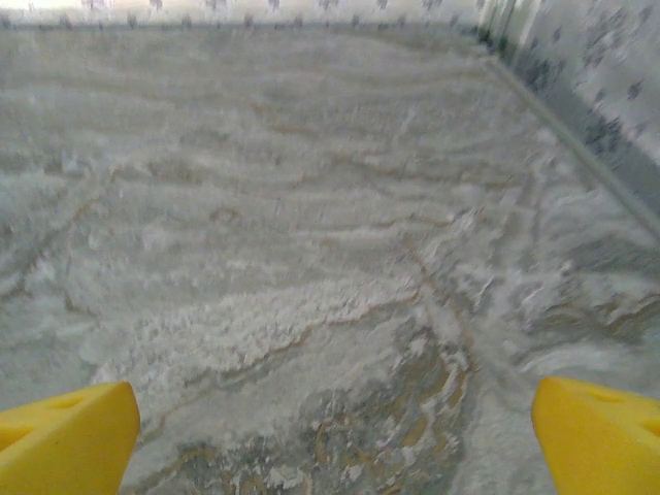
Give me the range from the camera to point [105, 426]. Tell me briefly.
Close to 0.083 metres.
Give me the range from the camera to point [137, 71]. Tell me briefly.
Close to 0.324 metres.
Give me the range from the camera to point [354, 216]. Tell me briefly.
Close to 0.223 metres.
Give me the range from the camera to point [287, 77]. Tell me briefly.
Close to 0.328 metres.
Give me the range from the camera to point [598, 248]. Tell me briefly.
Close to 0.216 metres.
